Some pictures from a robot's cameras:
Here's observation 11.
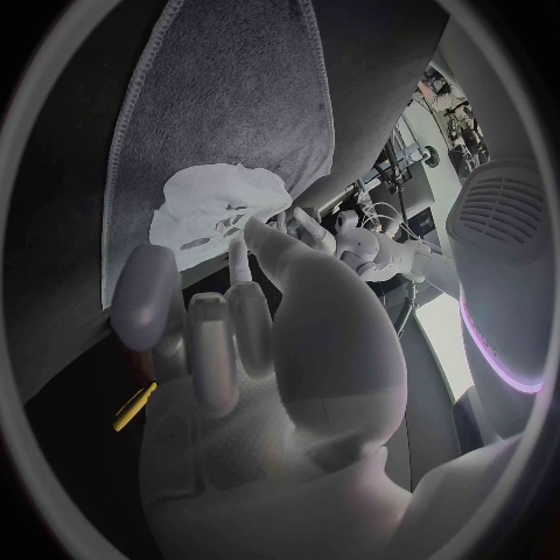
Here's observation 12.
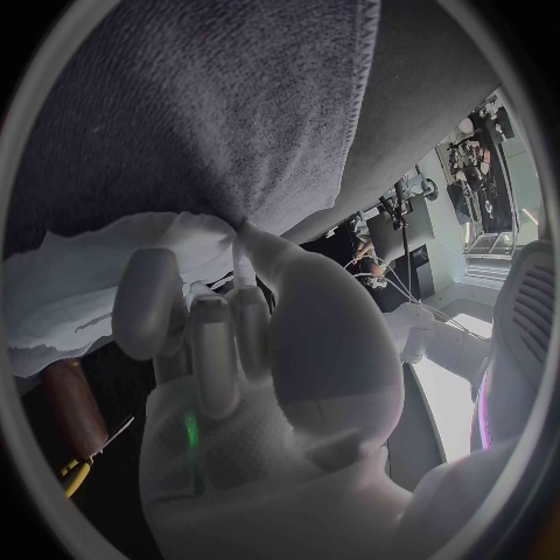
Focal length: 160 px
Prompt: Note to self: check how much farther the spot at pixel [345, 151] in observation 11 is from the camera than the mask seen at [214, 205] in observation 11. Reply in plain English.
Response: The spot at pixel [345, 151] in observation 11 is farther from the camera than the mask seen at [214, 205] in observation 11 by 76 millimetres.

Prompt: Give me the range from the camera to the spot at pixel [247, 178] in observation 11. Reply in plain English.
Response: The z-distance from the camera to the spot at pixel [247, 178] in observation 11 is 158 millimetres.

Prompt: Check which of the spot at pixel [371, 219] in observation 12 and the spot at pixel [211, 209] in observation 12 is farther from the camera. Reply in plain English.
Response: Comparing the spot at pixel [371, 219] in observation 12 with the spot at pixel [211, 209] in observation 12, the object at greater depth is the spot at pixel [371, 219] in observation 12.

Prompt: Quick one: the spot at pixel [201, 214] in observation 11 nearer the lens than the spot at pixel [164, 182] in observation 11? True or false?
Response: False

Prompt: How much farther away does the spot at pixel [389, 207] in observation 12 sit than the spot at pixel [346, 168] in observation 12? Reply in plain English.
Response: The range offset of the spot at pixel [389, 207] in observation 12 beyond the spot at pixel [346, 168] in observation 12 is 463 millimetres.

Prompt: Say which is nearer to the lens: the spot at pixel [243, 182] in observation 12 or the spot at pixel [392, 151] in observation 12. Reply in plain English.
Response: Depth-wise, of the spot at pixel [243, 182] in observation 12 and the spot at pixel [392, 151] in observation 12, the nearer is the spot at pixel [243, 182] in observation 12.

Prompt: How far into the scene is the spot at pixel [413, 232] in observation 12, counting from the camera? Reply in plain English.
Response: The estimated depth of the spot at pixel [413, 232] in observation 12 from the camera is 860 millimetres.

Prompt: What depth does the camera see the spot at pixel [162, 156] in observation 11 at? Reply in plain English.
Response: The camera's distance to the spot at pixel [162, 156] in observation 11 comes out to 70 millimetres.

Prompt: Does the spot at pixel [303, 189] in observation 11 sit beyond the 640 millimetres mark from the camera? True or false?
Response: False

